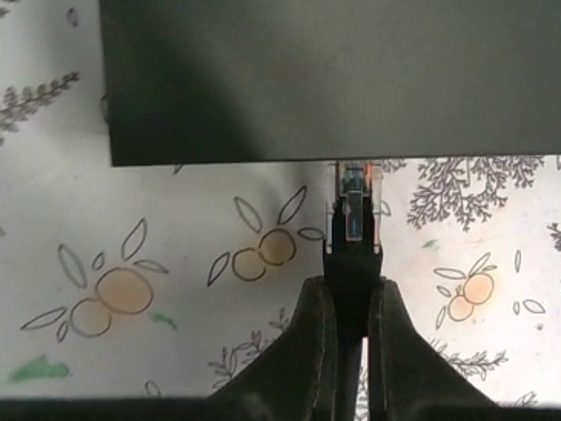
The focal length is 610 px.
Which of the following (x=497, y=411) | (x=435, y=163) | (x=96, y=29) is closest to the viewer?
(x=497, y=411)

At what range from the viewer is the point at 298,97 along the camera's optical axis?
0.365ft

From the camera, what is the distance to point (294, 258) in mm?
152

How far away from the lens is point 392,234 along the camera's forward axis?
0.509 feet

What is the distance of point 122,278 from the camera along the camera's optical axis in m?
0.14

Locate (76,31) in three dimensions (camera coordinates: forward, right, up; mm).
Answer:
(125, -40, 35)

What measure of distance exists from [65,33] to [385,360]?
0.09 m

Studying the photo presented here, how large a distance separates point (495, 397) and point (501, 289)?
39 millimetres

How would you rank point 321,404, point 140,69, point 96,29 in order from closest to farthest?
point 321,404 → point 140,69 → point 96,29

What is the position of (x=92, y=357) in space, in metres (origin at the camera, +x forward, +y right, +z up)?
(0.149, -0.044, -0.035)

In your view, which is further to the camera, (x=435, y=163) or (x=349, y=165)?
(x=435, y=163)

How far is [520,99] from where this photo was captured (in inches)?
4.75

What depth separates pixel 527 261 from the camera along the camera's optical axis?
16.8cm

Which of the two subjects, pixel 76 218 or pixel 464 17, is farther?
pixel 76 218

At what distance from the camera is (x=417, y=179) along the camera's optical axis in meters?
0.15

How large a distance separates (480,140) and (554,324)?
0.09 meters

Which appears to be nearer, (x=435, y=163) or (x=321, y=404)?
(x=321, y=404)

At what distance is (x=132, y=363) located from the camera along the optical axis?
152mm

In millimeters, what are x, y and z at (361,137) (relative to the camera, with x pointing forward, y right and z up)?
(117, 16, 14)

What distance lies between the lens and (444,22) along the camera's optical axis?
0.11 metres

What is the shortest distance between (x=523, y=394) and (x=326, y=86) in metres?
0.13

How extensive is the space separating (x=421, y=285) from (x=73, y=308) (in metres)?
0.09
